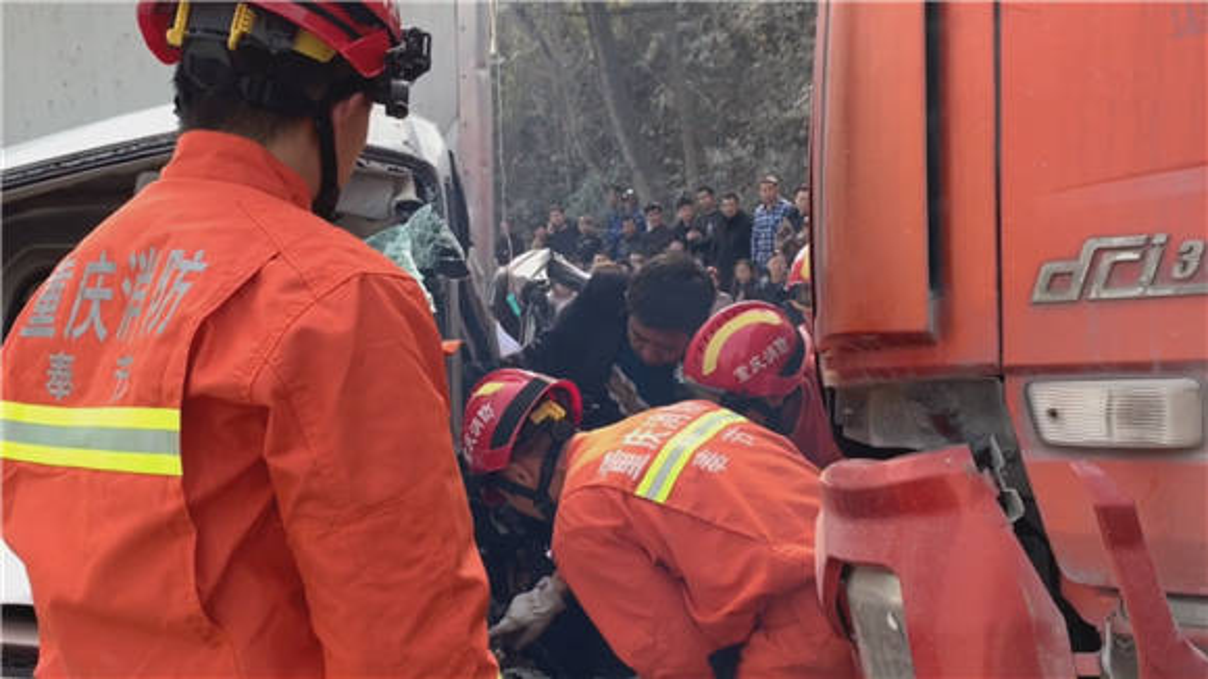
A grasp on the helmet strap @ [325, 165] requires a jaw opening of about 0.02 meters.
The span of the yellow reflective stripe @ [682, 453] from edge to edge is 0.05 meters.
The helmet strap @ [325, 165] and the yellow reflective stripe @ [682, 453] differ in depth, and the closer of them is the helmet strap.
